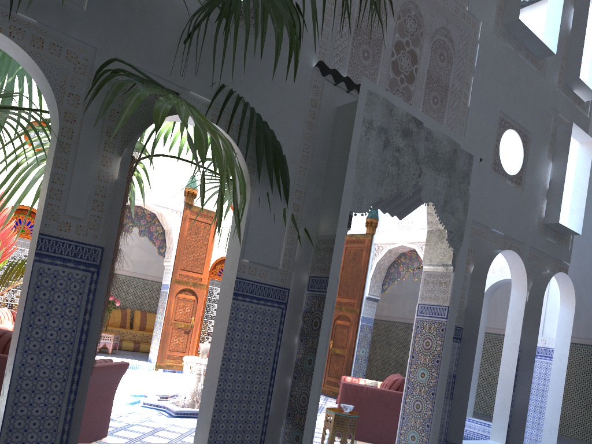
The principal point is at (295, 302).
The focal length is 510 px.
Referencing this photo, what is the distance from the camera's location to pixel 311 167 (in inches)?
124

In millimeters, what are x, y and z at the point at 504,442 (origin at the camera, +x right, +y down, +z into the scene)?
(1825, 1227, 4421)

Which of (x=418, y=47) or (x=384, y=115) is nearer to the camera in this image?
(x=384, y=115)

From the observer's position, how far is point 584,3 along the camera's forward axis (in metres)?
4.91

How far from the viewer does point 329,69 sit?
3096 millimetres

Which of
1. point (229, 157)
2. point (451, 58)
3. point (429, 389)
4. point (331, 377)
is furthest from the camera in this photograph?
point (331, 377)

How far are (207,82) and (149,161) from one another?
4.89 meters

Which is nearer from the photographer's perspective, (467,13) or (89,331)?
(89,331)

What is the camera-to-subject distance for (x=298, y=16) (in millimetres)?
2222

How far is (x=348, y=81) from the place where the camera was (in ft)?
10.6

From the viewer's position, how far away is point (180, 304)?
7.56m

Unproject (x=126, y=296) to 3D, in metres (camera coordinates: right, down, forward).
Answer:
(-3.15, -0.11, 9.44)

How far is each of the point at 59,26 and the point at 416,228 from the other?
5427 mm

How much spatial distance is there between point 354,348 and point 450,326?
3856 millimetres

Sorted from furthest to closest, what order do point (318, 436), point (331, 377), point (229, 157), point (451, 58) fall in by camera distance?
point (331, 377) > point (318, 436) > point (451, 58) > point (229, 157)

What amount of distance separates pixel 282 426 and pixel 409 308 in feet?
23.0

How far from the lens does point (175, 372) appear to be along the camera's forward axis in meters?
7.63

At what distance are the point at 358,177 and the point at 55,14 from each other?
5.55 feet

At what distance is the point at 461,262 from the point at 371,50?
1.57 meters

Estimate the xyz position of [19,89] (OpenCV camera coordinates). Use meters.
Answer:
(-1.63, -1.25, 2.98)

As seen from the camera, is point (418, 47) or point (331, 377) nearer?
point (418, 47)

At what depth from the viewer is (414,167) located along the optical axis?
3.27 metres

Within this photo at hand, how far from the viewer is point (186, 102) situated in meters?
2.34
